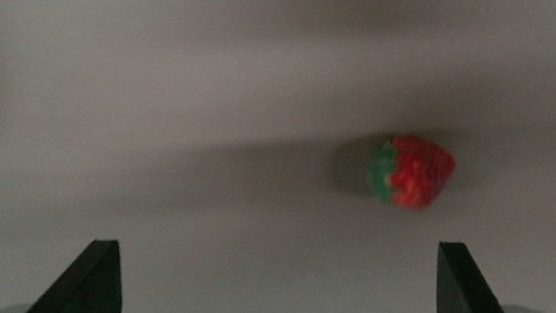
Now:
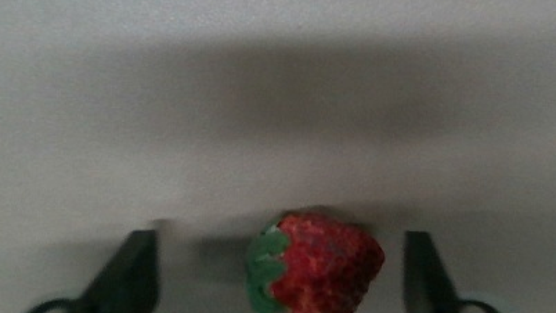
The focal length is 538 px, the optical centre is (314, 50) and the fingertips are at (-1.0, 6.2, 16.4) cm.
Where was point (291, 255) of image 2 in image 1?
[401, 161]
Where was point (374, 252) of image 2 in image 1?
[450, 161]
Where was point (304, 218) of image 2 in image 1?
[407, 138]
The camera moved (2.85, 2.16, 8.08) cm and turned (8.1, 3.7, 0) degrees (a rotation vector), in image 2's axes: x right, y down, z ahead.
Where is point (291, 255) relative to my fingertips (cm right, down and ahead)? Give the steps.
Same point in image 1: (401, 161)
Lens distortion: small
With the camera's turn undone = (401, 161) rotated by (-8.1, -3.7, 0) degrees = (368, 242)
Disparity in x = 368 - 291 = 77 px
Pixels from centre = 368 - 314 = 54 px
Depth = (focal length * move right - pixels from centre * move ahead) / disparity = (538 * 2.85 - 54 * 8.08) / 77 = (1533.3 - 436.32) / 77 = 1096.98 / 77 = 14.2 cm
Right of the camera = (x - centre x) * depth / focal length = (291 - 314) * 14.2 / 538 = -0.6 cm
Down from the camera = (y - centre y) * depth / focal length = (255 - 50) * 14.2 / 538 = 5.4 cm
Offset = (right, down, depth) - fingertips = (-0.6, 5.4, 14.2) - (-1.0, 6.2, 16.4) = (0.4, -0.8, -2.2) cm
Would closing now pinch that exact spot? yes
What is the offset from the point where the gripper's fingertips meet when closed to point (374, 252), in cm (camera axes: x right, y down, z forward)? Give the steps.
Same point in image 1: (450, 161)
Lens distortion: small
With the camera's turn undone = (450, 161) rotated by (-8.1, -3.7, 0) degrees = (418, 241)
Disparity in x = 418 - 374 = 44 px
Pixels from centre = 418 - 314 = 104 px
Depth = (focal length * move right - pixels from centre * move ahead) / disparity = (538 * 2.85 - 104 * 8.08) / 44 = (1533.3 - 840.32) / 44 = 692.98 / 44 = 15.7 cm
Right of the camera = (x - centre x) * depth / focal length = (374 - 314) * 15.7 / 538 = 1.8 cm
Down from the camera = (y - centre y) * depth / focal length = (252 - 50) * 15.7 / 538 = 5.9 cm
Offset = (right, down, depth) - fingertips = (1.8, 5.9, 15.7) - (-1.0, 6.2, 16.4) = (2.8, -0.3, -0.7) cm
Would closing now pinch that exact spot? maybe
